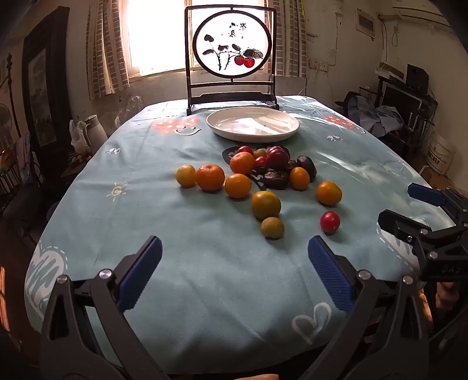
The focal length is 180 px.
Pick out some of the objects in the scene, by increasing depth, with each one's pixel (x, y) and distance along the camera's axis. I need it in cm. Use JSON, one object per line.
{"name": "red cherry tomato", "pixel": [330, 221], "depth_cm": 20.6}
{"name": "yellow-green round fruit", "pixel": [272, 227], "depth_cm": 20.7}
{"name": "yellow-green round fruit", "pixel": [264, 204], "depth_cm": 22.6}
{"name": "dark dried date", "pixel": [278, 180], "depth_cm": 28.0}
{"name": "yellow-green round fruit", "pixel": [185, 175], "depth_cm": 28.1}
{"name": "red cherry tomato", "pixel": [277, 159], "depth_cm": 28.9}
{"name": "dark dried date", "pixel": [305, 162], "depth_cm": 29.5}
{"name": "dark dried date", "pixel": [291, 164], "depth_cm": 31.2}
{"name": "red cherry tomato", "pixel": [261, 161], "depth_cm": 31.4}
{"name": "white oval plate", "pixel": [249, 124], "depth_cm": 50.3}
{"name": "round framed decorative screen", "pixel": [231, 43], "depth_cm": 53.1}
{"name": "red cherry tomato", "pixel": [249, 62], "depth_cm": 57.7}
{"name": "white kettle", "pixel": [95, 135], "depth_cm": 80.0}

